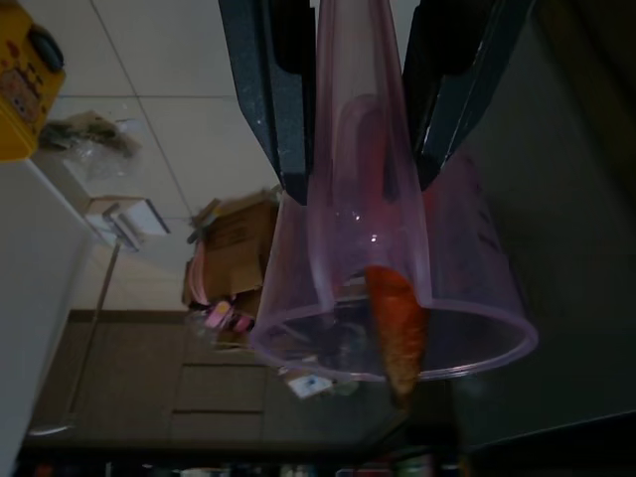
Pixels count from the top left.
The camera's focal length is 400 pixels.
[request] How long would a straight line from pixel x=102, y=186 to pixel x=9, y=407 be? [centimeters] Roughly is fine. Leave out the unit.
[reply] 63
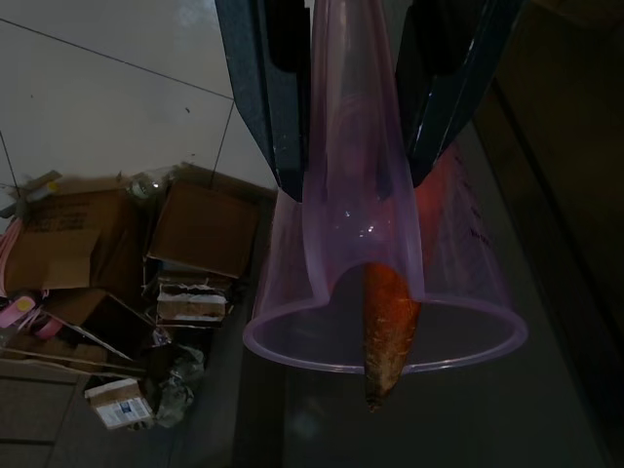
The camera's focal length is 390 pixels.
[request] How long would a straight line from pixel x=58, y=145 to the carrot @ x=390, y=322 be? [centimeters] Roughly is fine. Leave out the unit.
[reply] 106
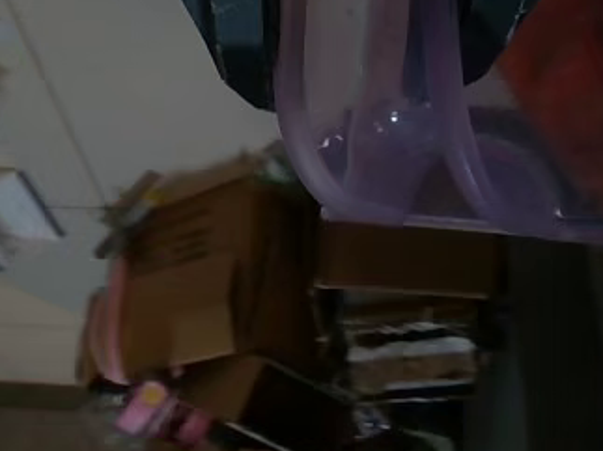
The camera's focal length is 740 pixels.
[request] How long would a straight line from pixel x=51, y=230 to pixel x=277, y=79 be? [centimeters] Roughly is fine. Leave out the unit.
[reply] 130
